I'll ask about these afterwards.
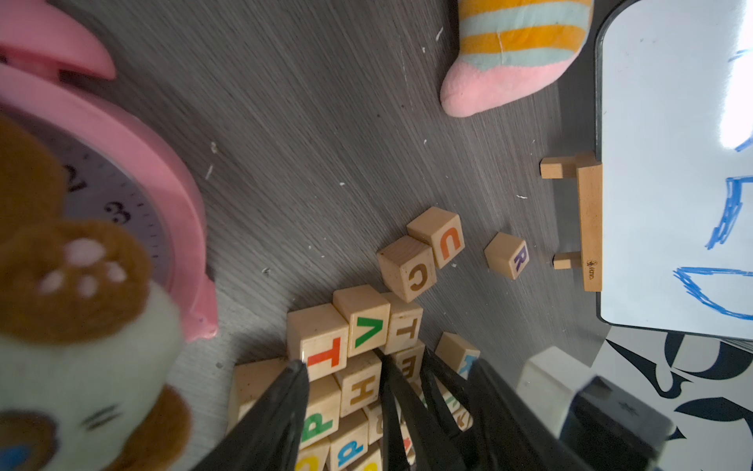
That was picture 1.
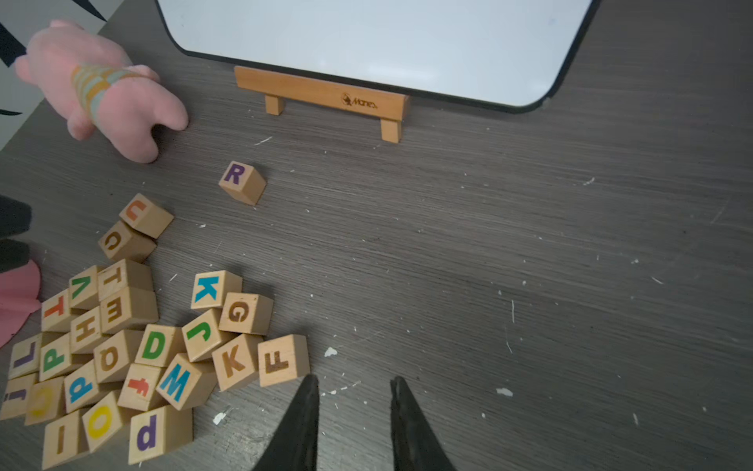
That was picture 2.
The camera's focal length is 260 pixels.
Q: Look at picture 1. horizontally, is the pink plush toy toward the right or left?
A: Right.
